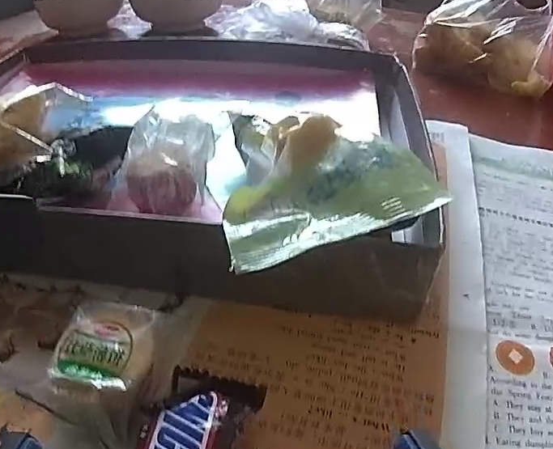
[request] Find the depth of the point at (200, 233). (in centimetres) No need to be exact.
[reply] 18
[request] I need to know which of the point at (44, 105) and the pastry at pixel (102, 355) is farther from the camera.
[reply] point at (44, 105)
[request] Compared with the point at (479, 110), is the point at (236, 102) closer to the camera?
[reply] Yes
[request] what is distance of the point at (429, 108) to the camera
(in centimetres) No need to be exact.
[reply] 38
